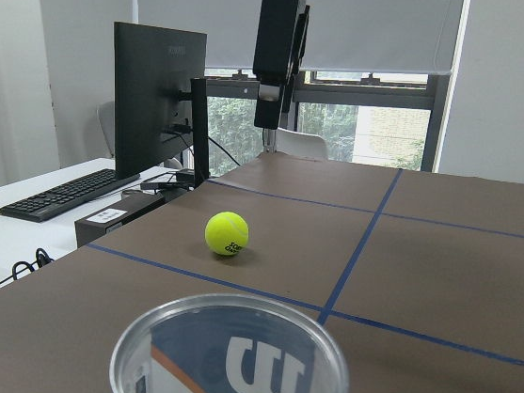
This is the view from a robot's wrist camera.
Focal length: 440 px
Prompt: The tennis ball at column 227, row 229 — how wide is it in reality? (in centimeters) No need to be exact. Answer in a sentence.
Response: The tennis ball at column 227, row 229 is approximately 7 centimeters in width.

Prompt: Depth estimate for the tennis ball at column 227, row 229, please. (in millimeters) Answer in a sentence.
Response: The tennis ball at column 227, row 229 sits 663 millimeters from the camera.

